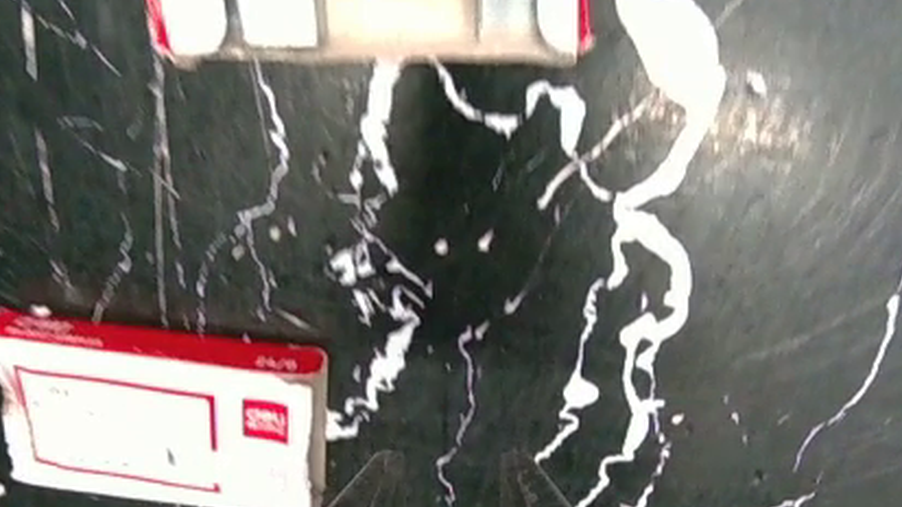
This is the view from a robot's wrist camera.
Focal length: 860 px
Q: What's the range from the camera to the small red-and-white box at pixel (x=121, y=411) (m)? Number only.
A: 0.176
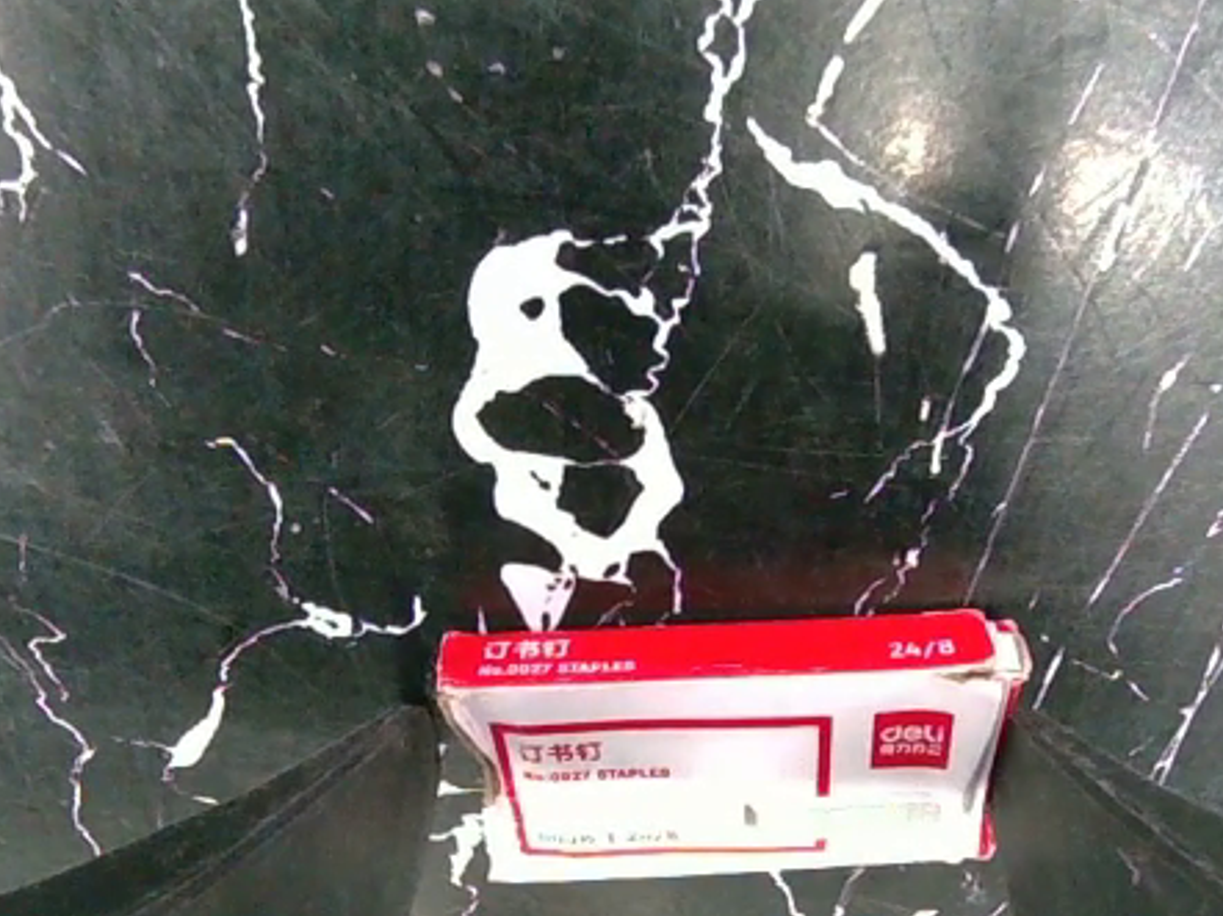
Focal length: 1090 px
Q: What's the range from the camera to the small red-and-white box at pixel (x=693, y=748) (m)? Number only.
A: 0.138
